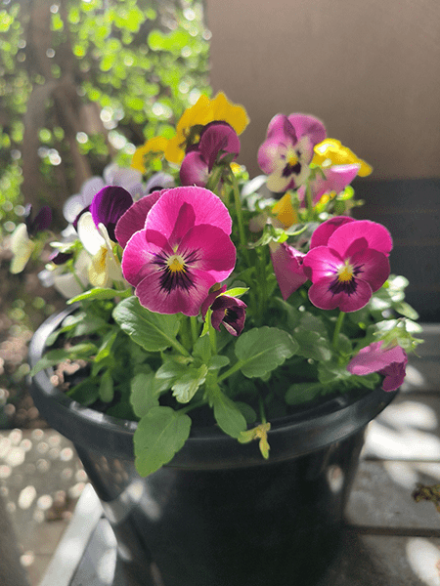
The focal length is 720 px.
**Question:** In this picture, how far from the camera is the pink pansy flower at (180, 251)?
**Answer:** 12.9 in

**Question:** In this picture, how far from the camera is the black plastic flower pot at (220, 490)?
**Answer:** 14.7 in

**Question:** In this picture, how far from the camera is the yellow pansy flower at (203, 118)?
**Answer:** 16.2 in

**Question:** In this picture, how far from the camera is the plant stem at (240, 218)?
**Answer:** 15.5 in

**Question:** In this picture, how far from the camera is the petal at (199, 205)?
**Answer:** 12.8 in

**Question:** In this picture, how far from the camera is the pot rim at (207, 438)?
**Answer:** 14.1 in

